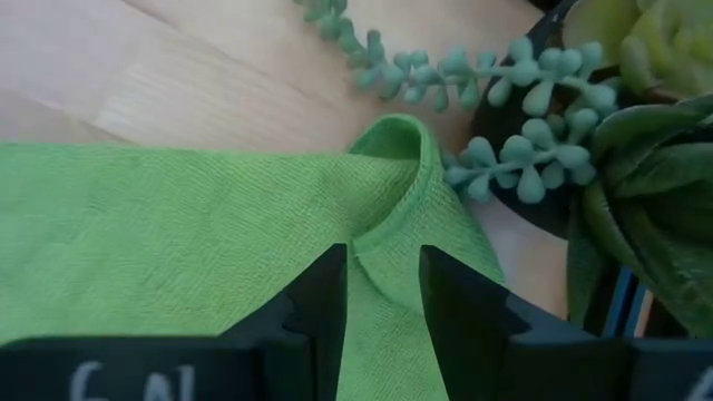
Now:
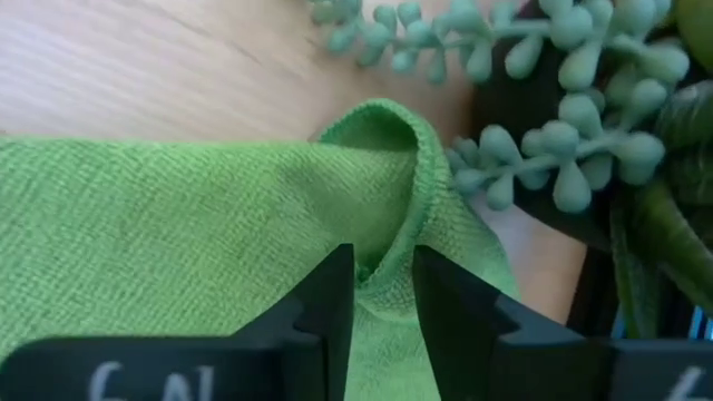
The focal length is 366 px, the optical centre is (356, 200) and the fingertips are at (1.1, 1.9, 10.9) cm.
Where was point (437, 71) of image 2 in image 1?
[440, 102]
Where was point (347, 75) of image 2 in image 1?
[372, 106]
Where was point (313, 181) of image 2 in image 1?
[343, 179]
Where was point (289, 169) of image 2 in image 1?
[325, 171]
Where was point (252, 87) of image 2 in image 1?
[301, 114]
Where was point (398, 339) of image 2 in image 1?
[405, 316]
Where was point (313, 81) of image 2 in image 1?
[347, 111]
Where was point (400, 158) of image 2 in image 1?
[410, 164]
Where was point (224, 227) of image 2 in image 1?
[277, 216]
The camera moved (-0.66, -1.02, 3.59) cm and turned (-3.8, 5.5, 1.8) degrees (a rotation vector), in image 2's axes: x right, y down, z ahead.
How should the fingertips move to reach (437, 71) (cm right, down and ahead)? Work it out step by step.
Match in image 1: (440, 102)
Lens distortion: small
With the camera's turn undone = (440, 102) rotated by (3.8, -5.5, -1.8) degrees = (402, 75)
Parallax in x = 402 - 437 = -35 px
Pixels from centre = 402 - 356 = 46 px
Depth = (focal length * move right - pixels from centre * move ahead) / parallax = (366 * (-0.66) - 46 * 3.59) / (-35) = (-241.56 - 165.14) / (-35) = -406.7 / (-35) = 11.6 cm
Right of the camera = (x - centre x) * depth / focal length = (437 - 356) * 11.6 / 366 = 2.6 cm
Down from the camera = (y - centre y) * depth / focal length = (71 - 200) * 11.6 / 366 = -4.1 cm
Offset = (right, down, depth) - fingertips = (2.6, -4.1, 11.6) - (1.1, 1.9, 10.9) = (1.5, -6.0, 0.7) cm
Between the fingers? no
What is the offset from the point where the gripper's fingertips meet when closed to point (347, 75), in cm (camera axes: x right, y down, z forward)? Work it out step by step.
Match in image 1: (372, 106)
Lens distortion: small
With the camera's turn undone = (372, 106) rotated by (3.8, -5.5, -1.8) degrees = (333, 80)
Parallax in x = 333 - 347 = -14 px
Pixels from centre = 333 - 356 = -23 px
Depth = (focal length * move right - pixels from centre * move ahead) / parallax = (366 * (-0.66) - (-23) * 3.59) / (-14) = (-241.56 - (-82.57)) / (-14) = -158.99 / (-14) = 11.4 cm
Right of the camera = (x - centre x) * depth / focal length = (347 - 356) * 11.4 / 366 = -0.3 cm
Down from the camera = (y - centre y) * depth / focal length = (75 - 200) * 11.4 / 366 = -3.9 cm
Offset = (right, down, depth) - fingertips = (-0.3, -3.9, 11.4) - (1.1, 1.9, 10.9) = (-1.4, -5.8, 0.5) cm
Between the fingers? no
